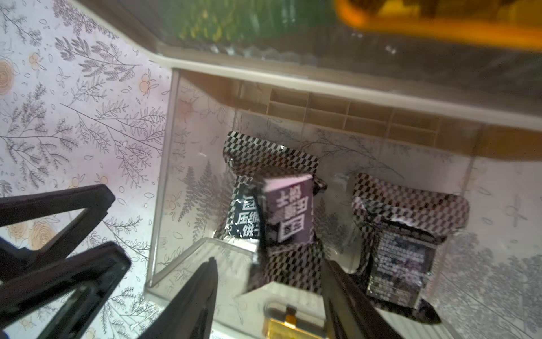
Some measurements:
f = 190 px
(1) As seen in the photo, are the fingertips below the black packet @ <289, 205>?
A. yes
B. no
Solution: A. yes
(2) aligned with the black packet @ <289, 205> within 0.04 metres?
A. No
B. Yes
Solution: B. Yes
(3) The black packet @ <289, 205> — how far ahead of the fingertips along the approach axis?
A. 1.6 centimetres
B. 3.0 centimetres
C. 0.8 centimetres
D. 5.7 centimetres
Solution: B. 3.0 centimetres
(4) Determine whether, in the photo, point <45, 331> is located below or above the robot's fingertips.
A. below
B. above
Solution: A. below
